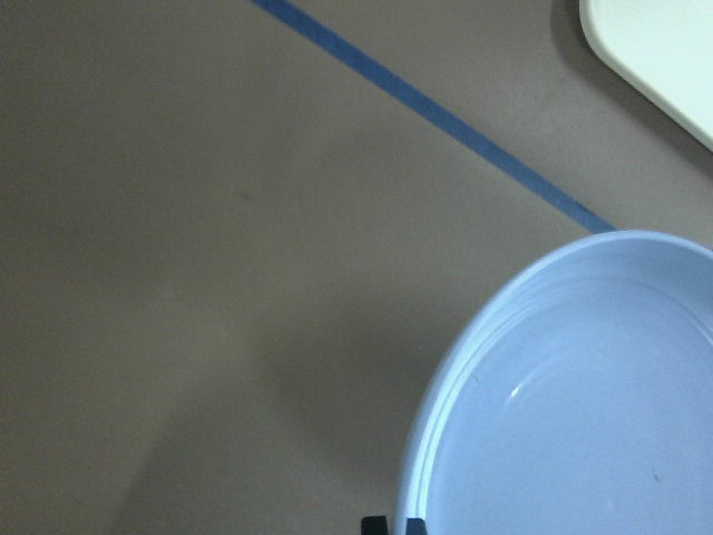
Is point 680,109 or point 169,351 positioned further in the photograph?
point 680,109

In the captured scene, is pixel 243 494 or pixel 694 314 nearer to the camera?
pixel 694 314

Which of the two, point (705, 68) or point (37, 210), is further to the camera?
point (705, 68)

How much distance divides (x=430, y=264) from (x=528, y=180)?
6.9cm

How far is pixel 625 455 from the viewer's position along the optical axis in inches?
7.91

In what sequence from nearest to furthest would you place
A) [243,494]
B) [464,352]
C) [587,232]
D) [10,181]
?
[464,352], [10,181], [243,494], [587,232]

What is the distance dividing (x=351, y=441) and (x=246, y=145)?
14.4 centimetres

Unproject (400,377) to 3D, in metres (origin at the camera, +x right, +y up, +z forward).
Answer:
(0.021, -0.051, 0.249)

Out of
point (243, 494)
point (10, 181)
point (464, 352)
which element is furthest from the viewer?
point (243, 494)

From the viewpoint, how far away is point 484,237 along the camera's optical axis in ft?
0.849

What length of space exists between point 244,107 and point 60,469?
168 millimetres

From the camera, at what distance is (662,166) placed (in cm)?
28.9

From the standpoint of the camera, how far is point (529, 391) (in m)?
0.193

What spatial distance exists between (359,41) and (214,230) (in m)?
0.108

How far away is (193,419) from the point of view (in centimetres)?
22.3

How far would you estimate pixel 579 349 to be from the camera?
19.9 centimetres

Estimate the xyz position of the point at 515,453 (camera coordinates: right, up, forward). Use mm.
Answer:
(58, -67, 189)

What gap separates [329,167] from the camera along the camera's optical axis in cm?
23.5

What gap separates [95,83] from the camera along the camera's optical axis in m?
0.207

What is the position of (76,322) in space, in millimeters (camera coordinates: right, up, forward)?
(-113, -21, 208)

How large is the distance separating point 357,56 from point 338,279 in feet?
0.336

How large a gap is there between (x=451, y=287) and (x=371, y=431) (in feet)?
0.262

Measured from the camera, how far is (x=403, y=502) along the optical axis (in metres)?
0.161
